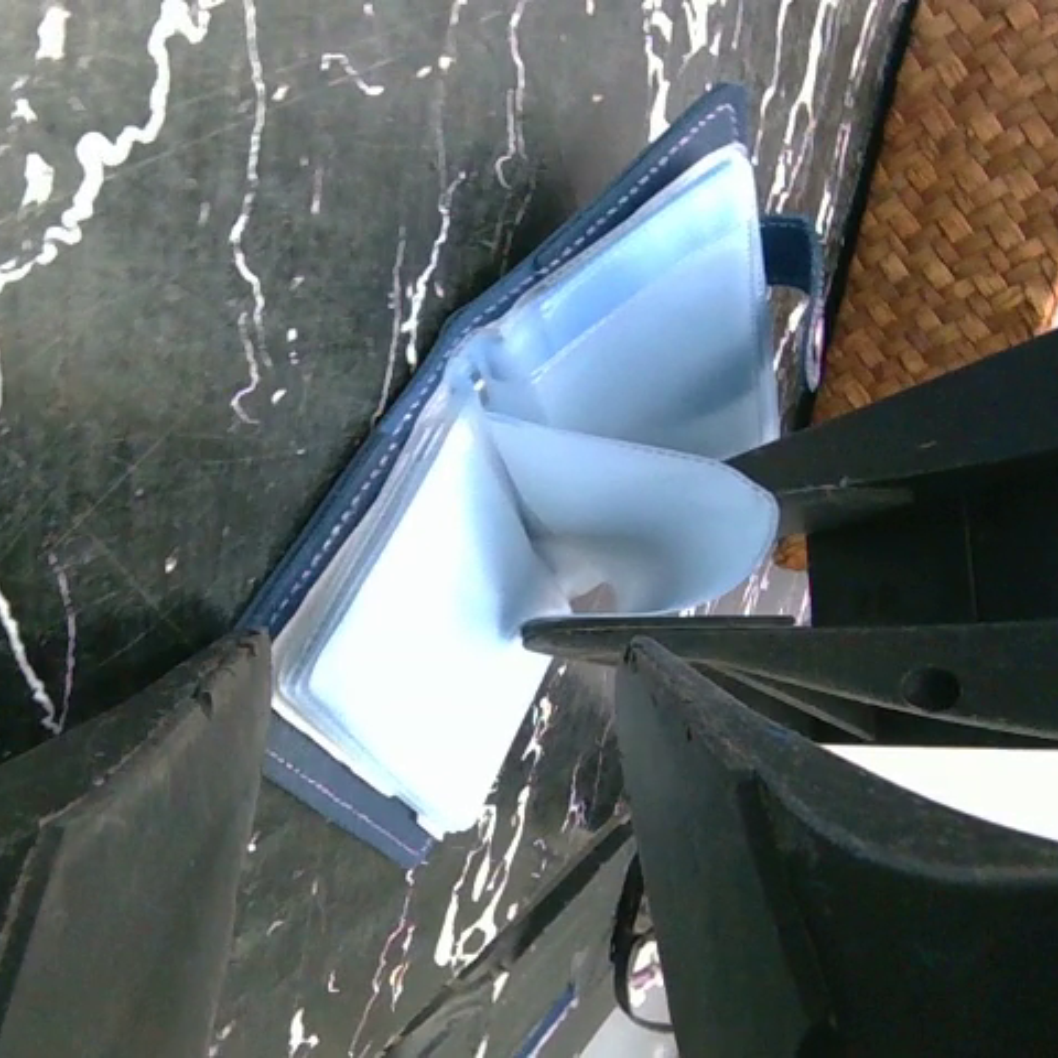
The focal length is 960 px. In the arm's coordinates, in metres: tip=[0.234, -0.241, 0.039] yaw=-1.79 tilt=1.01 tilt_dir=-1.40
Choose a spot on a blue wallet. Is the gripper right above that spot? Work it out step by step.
Blue wallet: pixel (536, 497)
Where the gripper would land: (335, 607)
Offset right in the image ≈ 0.054 m
Offset up in the image ≈ -0.001 m
Image right, in the arm's axes = (cos(yaw), sin(yaw)) = (cos(-1.79), sin(-1.79)) = (-0.217, -0.976)
Image up, in the arm's axes = (-sin(yaw), cos(yaw)) = (0.976, -0.217)
Move = offset right × image right + offset up × image up = 0.054 × (-0.217, -0.976) + (-0.001) × (0.976, -0.217) = (-0.013, -0.052) m
New position = tip + move = (0.234, -0.241) + (-0.013, -0.052) = (0.221, -0.293) m
Distance to move = √((-0.013)² + (-0.052)²) = 0.054 m
Lined up (within 0.02 m)? 0.054 ≥ 0.02, so no
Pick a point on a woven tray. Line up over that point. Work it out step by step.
Woven tray: pixel (1023, 67)
Where the gripper would land: (335, 607)
Offset right in the image ≈ 0.344 m
Offset up in the image ≈ 0.059 m
Image right, in the arm's axes = (cos(yaw), sin(yaw)) = (cos(-1.79), sin(-1.79)) = (-0.217, -0.976)
Image up, in the arm's axes = (-sin(yaw), cos(yaw)) = (0.976, -0.217)
Move = offset right × image right + offset up × image up = 0.344 × (-0.217, -0.976) + 0.059 × (0.976, -0.217) = (-0.017, -0.349) m
New position = tip + move = (0.234, -0.241) + (-0.017, -0.349) = (0.217, -0.590) m
Distance to move = √((-0.017)² + (-0.349)²) = 0.349 m
Lined up before moving (within 0.02 m)? 0.349 ≥ 0.02, so no
